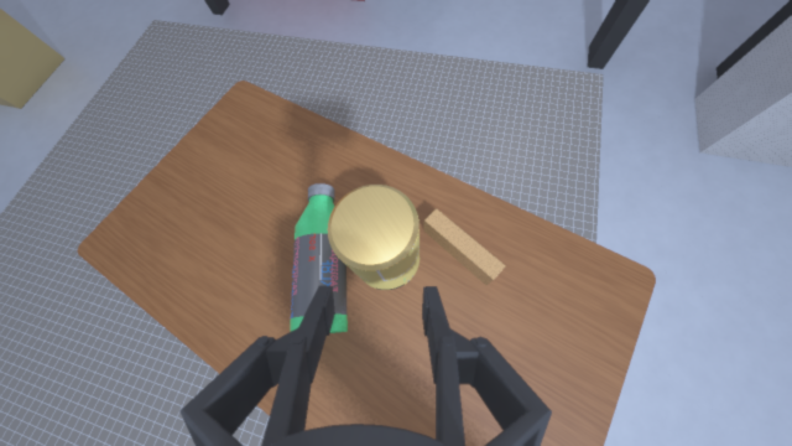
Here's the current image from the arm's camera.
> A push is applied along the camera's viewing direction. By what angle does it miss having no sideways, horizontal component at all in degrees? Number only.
22
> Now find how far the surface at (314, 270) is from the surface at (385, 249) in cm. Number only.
9.3
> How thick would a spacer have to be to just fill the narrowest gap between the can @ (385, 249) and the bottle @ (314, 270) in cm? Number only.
0.5
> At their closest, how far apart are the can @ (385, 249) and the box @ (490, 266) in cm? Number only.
1.5
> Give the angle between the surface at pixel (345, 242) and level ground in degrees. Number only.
0
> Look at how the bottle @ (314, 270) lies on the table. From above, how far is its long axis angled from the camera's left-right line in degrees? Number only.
85
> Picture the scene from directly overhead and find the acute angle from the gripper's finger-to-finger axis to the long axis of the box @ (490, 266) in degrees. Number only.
44
